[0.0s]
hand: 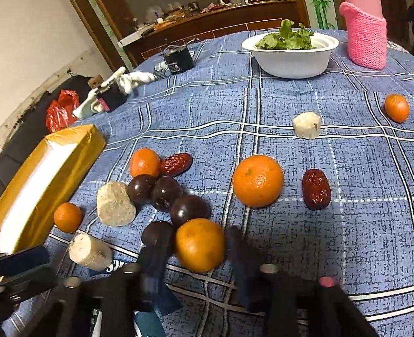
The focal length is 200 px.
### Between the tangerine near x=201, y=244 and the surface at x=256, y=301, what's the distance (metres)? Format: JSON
{"value_m": 0.049}

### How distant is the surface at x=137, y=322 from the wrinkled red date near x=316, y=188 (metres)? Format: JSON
{"value_m": 0.157}

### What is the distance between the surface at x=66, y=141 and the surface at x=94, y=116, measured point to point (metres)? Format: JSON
{"value_m": 0.102}

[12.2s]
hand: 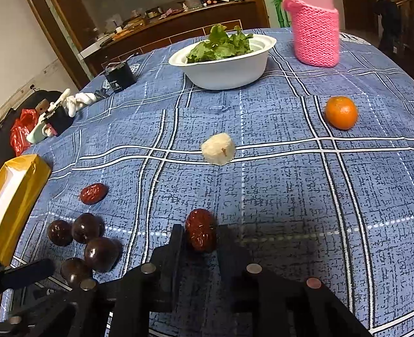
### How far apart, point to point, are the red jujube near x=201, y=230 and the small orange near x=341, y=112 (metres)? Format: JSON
{"value_m": 0.157}

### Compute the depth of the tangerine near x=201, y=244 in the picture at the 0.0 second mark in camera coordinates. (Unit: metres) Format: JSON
{"value_m": 0.105}

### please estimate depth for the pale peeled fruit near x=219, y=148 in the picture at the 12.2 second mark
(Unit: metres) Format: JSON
{"value_m": 0.161}

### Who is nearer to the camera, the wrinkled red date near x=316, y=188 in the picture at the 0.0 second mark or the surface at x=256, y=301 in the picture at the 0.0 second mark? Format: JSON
{"value": "surface at x=256, y=301 in the picture at the 0.0 second mark"}

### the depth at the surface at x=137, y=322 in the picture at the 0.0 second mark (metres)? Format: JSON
{"value_m": 0.103}

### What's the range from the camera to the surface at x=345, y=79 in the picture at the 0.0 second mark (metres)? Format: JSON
{"value_m": 0.216}

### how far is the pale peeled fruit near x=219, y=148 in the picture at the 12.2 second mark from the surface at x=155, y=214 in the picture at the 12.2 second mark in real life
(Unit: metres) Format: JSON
{"value_m": 0.073}

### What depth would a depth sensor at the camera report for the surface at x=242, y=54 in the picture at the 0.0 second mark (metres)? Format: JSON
{"value_m": 0.361}

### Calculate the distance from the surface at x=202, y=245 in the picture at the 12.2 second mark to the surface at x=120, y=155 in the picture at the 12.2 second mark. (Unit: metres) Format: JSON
{"value_m": 0.146}

